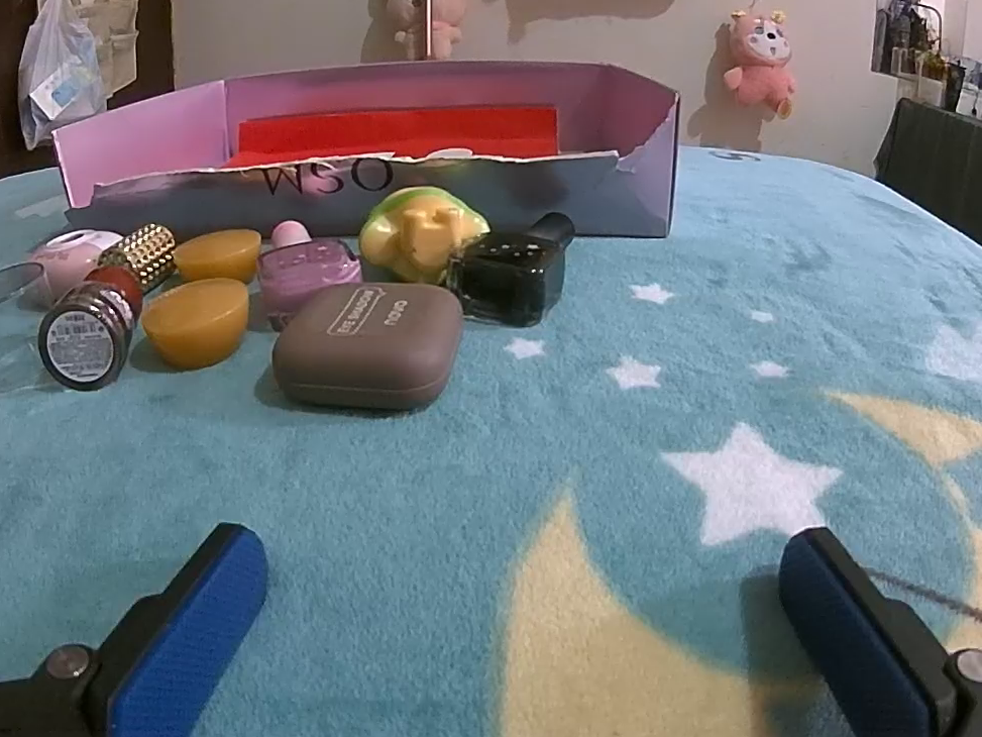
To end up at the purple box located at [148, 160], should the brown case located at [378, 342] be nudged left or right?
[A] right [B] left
[B]
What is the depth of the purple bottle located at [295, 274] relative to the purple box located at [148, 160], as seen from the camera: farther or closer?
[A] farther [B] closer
[B]
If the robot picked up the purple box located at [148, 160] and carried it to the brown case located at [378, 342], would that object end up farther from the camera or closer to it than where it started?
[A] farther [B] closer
[B]
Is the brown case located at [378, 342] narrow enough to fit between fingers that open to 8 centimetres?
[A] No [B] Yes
[B]
